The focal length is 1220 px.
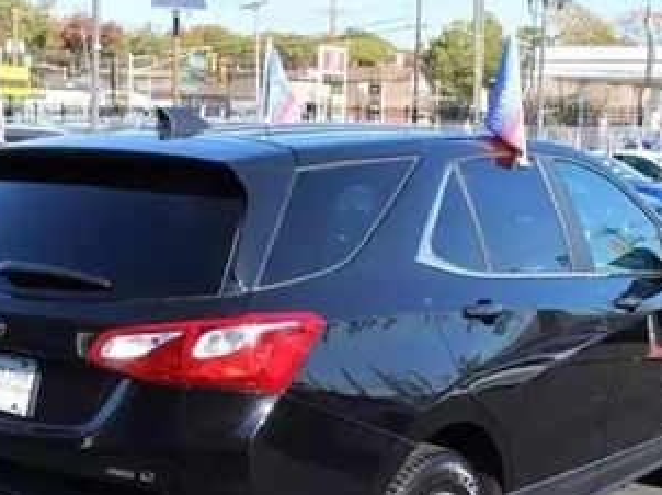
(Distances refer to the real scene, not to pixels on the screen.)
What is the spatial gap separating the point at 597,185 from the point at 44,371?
106 inches

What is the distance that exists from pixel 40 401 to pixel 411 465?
3.73 ft

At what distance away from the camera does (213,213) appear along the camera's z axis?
3591 mm

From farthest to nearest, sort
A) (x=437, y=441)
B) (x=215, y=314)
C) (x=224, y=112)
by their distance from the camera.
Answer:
1. (x=224, y=112)
2. (x=437, y=441)
3. (x=215, y=314)

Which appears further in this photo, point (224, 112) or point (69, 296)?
point (224, 112)

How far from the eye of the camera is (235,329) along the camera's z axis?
3330 mm

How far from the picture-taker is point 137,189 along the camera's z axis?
378cm

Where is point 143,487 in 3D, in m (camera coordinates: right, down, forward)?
(-0.52, 0.66, 3.33)

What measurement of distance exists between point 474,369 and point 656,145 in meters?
36.1

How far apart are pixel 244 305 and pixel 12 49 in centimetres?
6662

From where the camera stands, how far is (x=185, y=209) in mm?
3640

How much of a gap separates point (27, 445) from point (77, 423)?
21 centimetres

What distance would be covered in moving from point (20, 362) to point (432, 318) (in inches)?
50.7

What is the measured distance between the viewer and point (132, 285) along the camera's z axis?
138 inches

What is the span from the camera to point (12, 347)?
3.59 metres

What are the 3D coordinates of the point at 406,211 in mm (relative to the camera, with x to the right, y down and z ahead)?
(244, -116, 4019)

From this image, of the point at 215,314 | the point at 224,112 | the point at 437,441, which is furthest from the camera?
the point at 224,112

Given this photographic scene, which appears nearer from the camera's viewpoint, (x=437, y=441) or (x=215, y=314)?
(x=215, y=314)

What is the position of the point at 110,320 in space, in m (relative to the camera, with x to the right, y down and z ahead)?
(-0.62, 0.21, 3.41)

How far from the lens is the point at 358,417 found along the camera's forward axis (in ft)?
11.6

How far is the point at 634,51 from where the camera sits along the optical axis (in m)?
68.0

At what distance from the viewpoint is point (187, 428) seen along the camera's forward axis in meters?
3.29
